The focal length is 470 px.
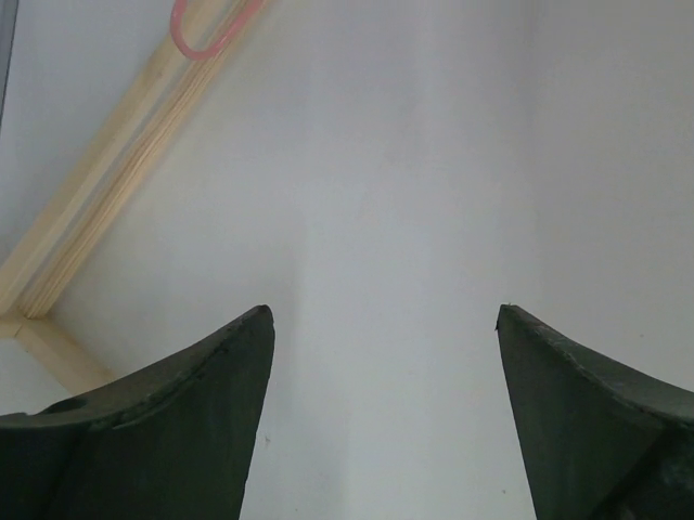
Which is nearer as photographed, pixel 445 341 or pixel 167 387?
pixel 167 387

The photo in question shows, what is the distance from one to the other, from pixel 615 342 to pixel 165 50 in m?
0.330

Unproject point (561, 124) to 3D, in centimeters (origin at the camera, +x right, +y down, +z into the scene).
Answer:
(13.3, -8.4, 27.7)

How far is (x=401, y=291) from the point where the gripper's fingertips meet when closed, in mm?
141

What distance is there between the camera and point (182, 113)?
0.335 metres

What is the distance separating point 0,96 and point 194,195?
198 millimetres

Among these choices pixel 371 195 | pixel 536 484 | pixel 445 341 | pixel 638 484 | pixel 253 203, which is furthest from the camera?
pixel 253 203

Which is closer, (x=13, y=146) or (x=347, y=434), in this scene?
(x=347, y=434)

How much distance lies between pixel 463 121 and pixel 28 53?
34.5 centimetres

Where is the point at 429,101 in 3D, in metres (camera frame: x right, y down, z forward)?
(0.055, -0.104, 0.300)

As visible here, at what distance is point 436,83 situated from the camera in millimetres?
301

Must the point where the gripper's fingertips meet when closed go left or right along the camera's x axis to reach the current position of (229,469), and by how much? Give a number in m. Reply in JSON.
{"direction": "left", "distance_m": 0.040}

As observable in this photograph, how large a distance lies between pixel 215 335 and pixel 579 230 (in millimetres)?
228

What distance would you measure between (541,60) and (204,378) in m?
0.286

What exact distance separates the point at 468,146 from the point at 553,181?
2.22 inches

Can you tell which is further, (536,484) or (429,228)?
(429,228)

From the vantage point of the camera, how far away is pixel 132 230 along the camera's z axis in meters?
0.341

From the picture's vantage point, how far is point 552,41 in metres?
0.285

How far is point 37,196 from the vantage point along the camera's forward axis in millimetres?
365

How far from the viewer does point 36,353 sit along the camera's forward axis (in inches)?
12.63

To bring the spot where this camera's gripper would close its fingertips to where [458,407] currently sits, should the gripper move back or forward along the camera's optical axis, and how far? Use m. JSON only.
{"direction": "forward", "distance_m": 0.121}

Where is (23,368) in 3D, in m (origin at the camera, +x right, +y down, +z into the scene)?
(-0.219, 0.074, 0.337)

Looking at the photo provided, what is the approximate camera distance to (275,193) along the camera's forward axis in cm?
31.8

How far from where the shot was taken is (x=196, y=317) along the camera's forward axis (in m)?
0.320

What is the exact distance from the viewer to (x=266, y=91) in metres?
0.331

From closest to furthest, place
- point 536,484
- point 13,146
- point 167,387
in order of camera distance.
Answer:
point 167,387, point 536,484, point 13,146

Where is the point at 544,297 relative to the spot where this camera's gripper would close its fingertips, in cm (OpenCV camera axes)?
(10.5, 0.4, 11.7)
